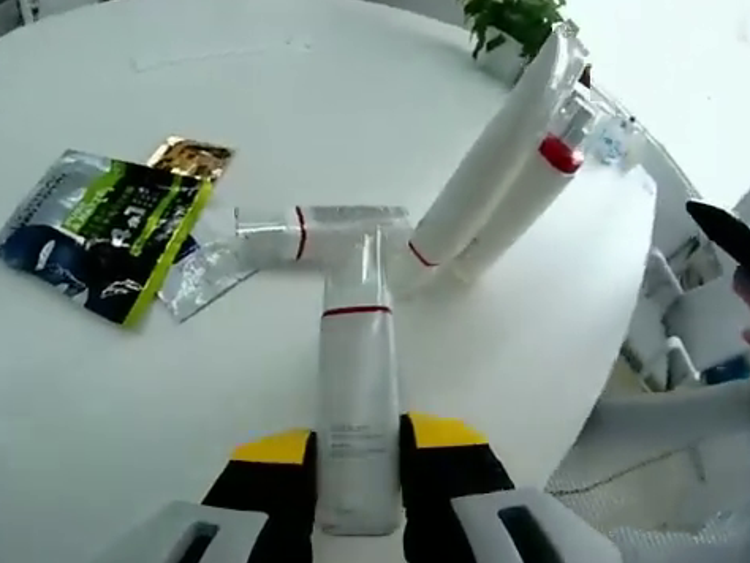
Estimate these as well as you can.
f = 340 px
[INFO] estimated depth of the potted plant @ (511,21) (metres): 0.59
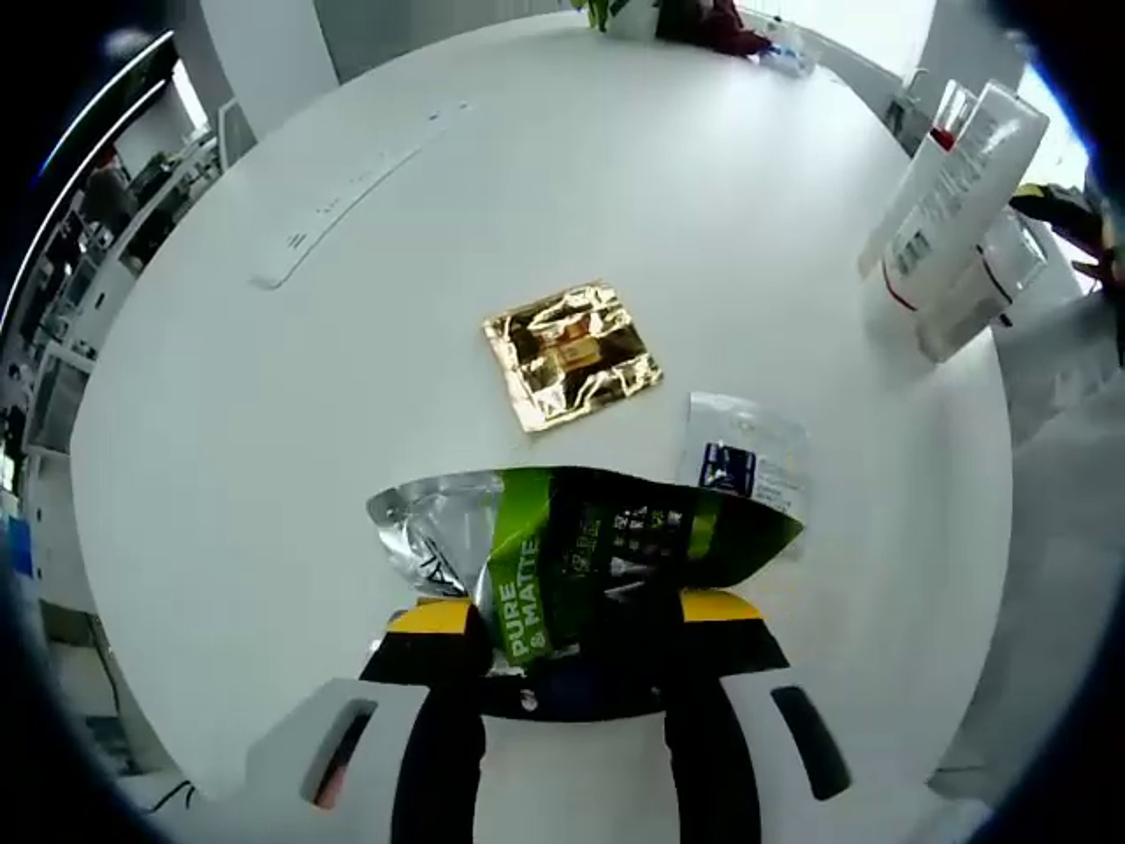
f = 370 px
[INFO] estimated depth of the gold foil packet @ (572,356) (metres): 0.16
